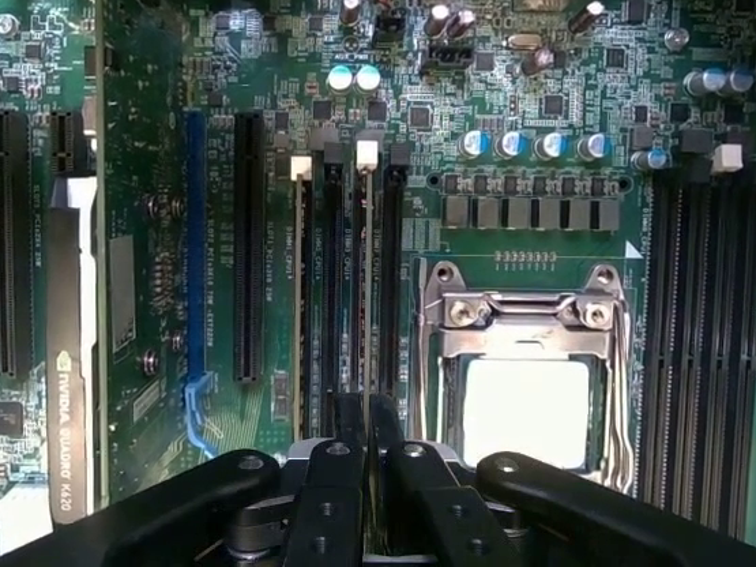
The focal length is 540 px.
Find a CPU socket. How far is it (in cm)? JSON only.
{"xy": [525, 383], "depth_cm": 18.2}
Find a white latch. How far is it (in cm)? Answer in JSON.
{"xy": [367, 156], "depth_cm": 16.5}
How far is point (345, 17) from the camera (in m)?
0.18
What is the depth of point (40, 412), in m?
0.19
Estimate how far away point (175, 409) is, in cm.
16.7
